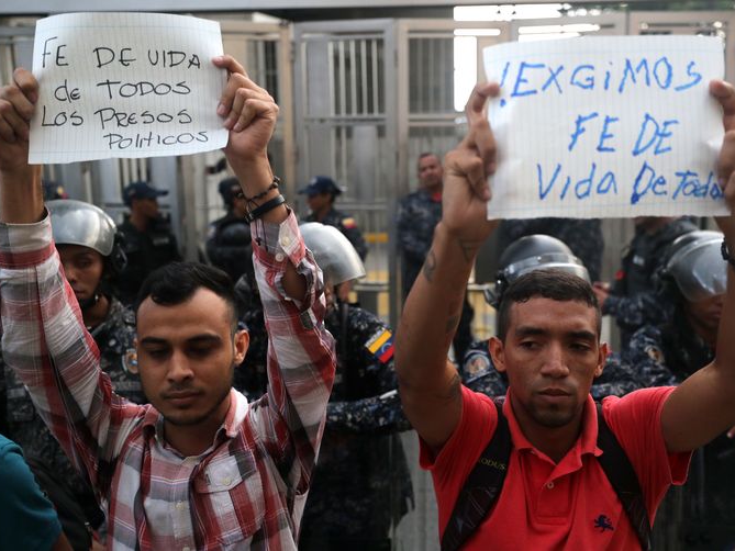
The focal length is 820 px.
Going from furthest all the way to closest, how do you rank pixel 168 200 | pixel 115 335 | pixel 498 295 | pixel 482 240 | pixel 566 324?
pixel 168 200 > pixel 498 295 > pixel 115 335 > pixel 566 324 > pixel 482 240

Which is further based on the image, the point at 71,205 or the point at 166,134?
the point at 71,205

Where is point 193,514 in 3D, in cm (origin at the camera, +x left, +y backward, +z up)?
(39, -188, -54)

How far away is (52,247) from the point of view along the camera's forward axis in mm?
1916

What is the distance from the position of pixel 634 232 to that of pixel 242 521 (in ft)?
16.9

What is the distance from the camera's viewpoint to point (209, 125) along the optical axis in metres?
1.86

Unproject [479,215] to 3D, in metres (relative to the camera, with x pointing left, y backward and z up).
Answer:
(-0.22, -1.63, 0.12)

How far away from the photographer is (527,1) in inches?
218

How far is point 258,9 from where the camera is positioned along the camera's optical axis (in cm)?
589

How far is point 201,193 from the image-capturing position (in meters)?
7.80

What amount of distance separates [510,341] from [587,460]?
338 millimetres

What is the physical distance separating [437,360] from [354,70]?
499 centimetres

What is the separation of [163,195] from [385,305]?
2295 mm

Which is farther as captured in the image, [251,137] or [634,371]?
[634,371]

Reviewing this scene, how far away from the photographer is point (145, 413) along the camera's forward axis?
2.07m

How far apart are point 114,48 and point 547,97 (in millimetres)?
966

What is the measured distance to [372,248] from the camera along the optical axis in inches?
304

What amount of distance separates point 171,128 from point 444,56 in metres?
4.81

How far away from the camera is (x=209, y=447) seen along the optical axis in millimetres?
1997

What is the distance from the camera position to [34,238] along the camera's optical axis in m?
1.87

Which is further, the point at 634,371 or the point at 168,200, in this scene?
the point at 168,200

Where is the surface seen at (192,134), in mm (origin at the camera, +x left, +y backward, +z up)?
(390, -1848, 315)

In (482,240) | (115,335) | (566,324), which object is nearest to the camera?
(482,240)
